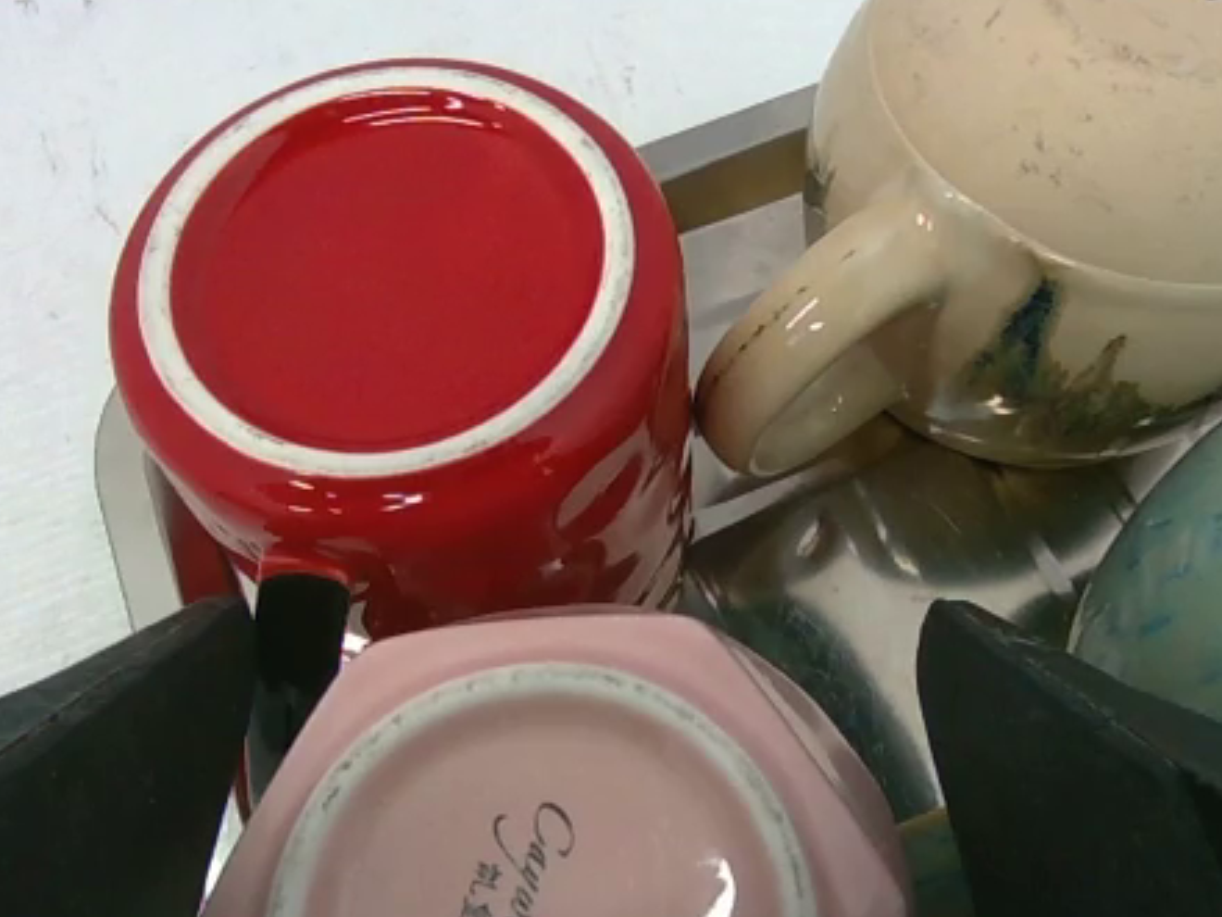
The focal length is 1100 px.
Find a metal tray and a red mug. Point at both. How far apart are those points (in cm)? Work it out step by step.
Metal tray: at (823, 562), depth: about 22.3 cm
Red mug: at (404, 368), depth: about 14.5 cm
Offset across the image: about 7.7 cm
Depth offset = 22.3 - 14.5 = 7.8 cm
Straight-line distance = sqrt(offset across the image^2 + depth offset^2) = sqrt(7.7^2 + 7.8^2) = 11.0 cm
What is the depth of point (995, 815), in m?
0.122
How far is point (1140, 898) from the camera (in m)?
0.090
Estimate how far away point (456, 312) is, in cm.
14.9
